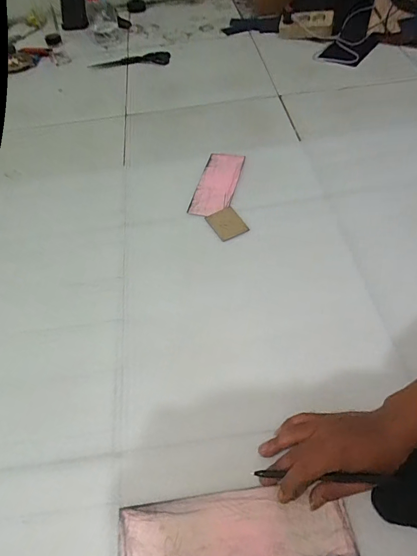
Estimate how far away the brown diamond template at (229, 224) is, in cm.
65.7
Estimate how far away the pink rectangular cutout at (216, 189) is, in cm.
72.1
